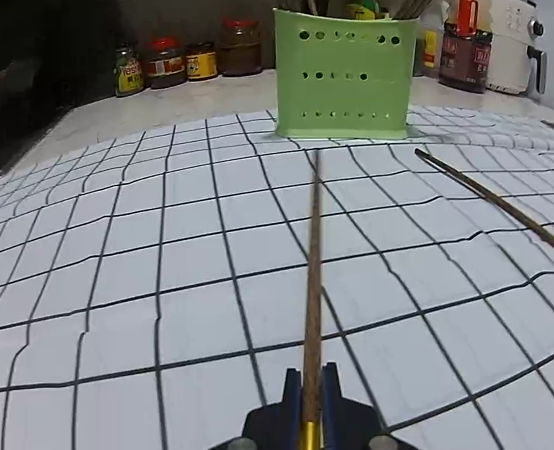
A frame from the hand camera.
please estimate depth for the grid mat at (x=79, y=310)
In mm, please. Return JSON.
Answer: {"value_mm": 161}
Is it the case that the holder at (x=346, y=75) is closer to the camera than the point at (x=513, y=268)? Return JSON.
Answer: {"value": false}
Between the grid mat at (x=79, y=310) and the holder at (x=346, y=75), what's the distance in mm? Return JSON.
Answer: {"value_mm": 297}
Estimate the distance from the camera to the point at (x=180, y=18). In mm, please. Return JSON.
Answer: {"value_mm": 698}
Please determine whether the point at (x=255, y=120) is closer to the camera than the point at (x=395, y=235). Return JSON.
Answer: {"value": false}
